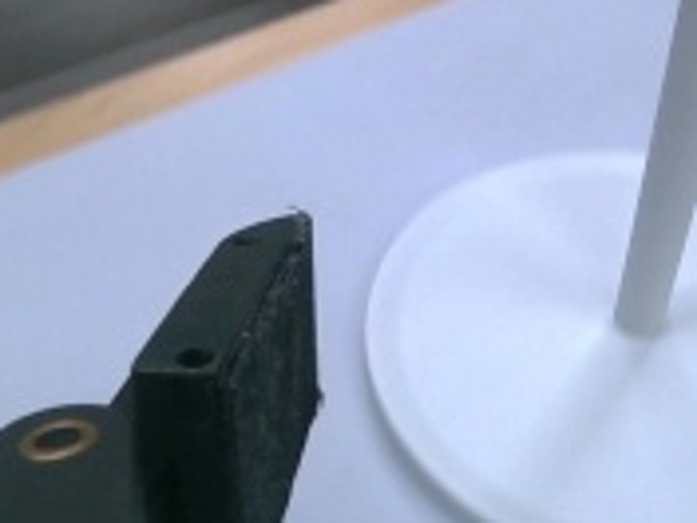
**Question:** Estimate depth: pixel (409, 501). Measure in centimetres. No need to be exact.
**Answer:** 29 cm or so.

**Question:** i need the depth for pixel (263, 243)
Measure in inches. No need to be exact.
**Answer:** About 4 in from the camera.

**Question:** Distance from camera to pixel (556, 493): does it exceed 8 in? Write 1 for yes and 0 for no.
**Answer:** 1

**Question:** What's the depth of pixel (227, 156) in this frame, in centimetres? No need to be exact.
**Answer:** 44 cm.

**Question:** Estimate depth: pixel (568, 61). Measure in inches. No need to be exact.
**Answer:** Somewhere near 19 in.

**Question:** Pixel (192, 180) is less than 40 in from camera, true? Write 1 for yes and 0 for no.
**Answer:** 1

